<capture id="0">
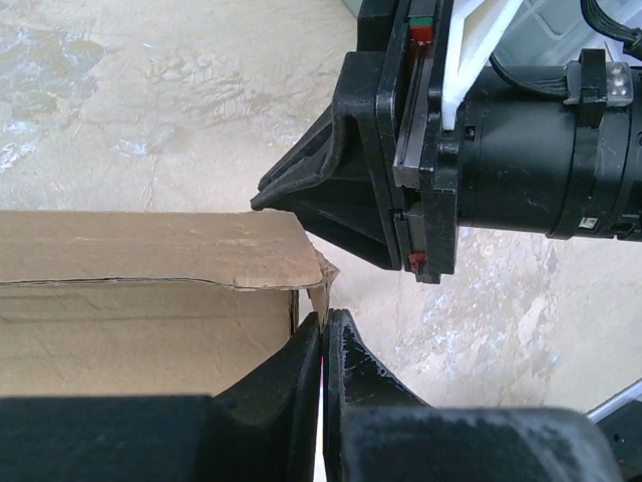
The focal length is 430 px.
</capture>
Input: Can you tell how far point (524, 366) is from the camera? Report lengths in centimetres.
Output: I'd say 37.9 cm.
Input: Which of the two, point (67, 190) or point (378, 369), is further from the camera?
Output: I think point (67, 190).
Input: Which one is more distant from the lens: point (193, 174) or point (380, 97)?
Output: That would be point (193, 174).
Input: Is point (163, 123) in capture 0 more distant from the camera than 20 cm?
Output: yes
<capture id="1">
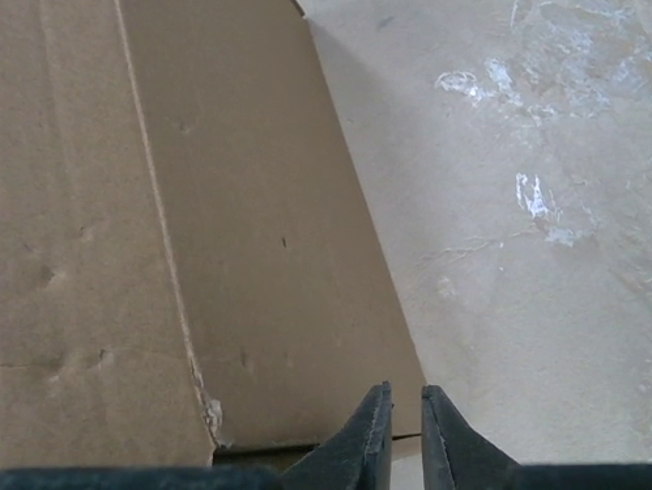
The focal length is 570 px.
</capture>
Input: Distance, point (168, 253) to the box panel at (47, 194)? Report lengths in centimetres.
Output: I'd say 2.3 cm.
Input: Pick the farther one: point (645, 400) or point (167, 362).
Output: It would be point (645, 400).
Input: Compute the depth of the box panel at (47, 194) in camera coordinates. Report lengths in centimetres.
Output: It's about 11.1 cm away.
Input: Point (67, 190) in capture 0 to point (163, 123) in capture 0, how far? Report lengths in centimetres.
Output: It comes to 8.3 cm.
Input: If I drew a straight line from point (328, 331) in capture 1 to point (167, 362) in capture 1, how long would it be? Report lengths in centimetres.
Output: Just about 8.2 cm.
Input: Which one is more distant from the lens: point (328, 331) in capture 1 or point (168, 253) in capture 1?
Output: point (328, 331) in capture 1
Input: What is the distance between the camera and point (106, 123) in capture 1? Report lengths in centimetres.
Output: I'd say 12.6 cm.
